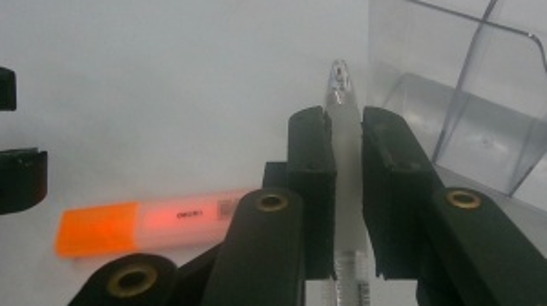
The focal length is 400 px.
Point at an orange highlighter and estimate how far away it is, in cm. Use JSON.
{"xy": [134, 226], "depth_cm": 19.5}
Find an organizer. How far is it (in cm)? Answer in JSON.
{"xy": [536, 24], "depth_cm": 27.2}
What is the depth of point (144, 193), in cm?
22.1
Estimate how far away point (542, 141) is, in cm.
15.9
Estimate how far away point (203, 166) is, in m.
0.229
